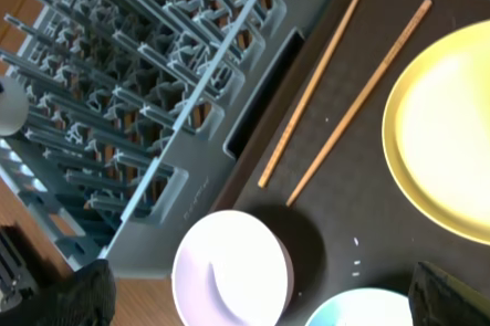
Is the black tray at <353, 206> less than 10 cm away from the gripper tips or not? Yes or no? No
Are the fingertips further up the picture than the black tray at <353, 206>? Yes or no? No
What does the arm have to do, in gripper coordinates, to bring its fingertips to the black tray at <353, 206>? Right 8.6 cm, down 10.3 cm, forward 21.0 cm
